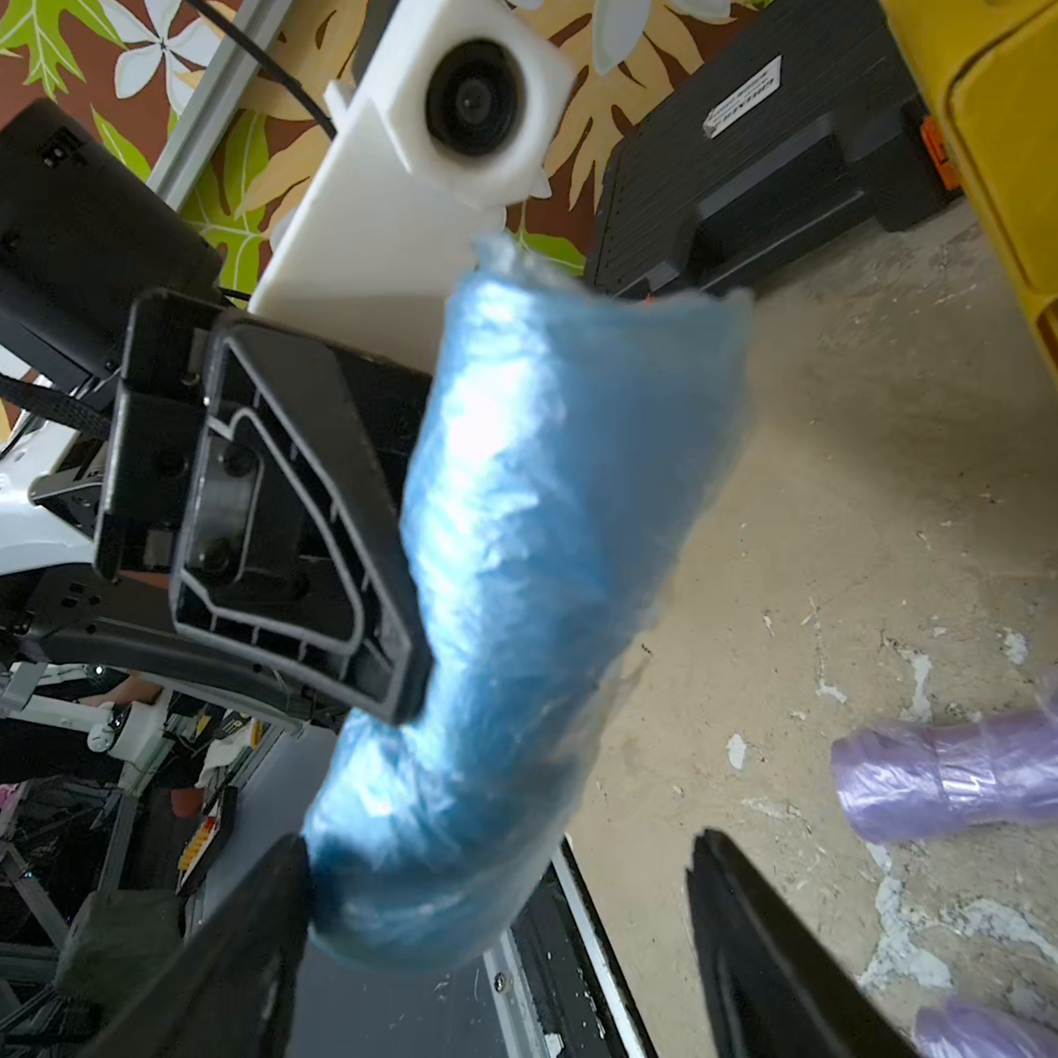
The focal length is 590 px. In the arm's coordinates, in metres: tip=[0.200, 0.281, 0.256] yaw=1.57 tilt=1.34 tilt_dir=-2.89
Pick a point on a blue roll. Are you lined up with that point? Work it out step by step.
Blue roll: at (573, 457)
Where the gripper would land if lowered straight down: (499, 866)
Offset right in the image ≈ 0.049 m
Offset up in the image ≈ 0.024 m
Image right, in the arm's axes = (cos(yaw), sin(yaw)) = (cos(1.57), sin(1.57)) = (0.001, 1.000)
Image up, in the arm's axes = (-sin(yaw), cos(yaw)) = (-1.000, 0.001)
Move = offset right × image right + offset up × image up = 0.049 × (0.001, 1.000) + 0.024 × (-1.000, 0.001) = (-0.024, 0.049) m
Target = tip + move = (0.200, 0.281) + (-0.024, 0.049) = (0.176, 0.330) m
Length of the move = √((-0.024)² + 0.049²) = 0.055 m
Lined up (within 0.02 m)? 0.055 ≥ 0.02, so no
